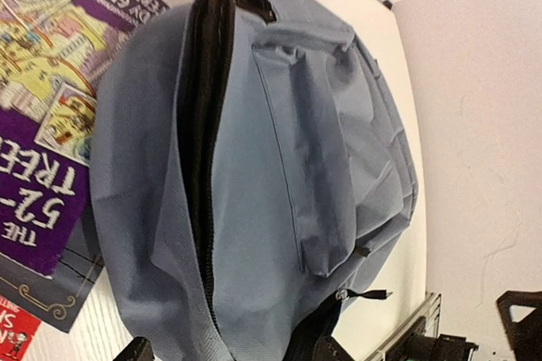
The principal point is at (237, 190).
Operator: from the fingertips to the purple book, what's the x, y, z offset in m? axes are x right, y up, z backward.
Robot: -0.117, 0.138, -0.049
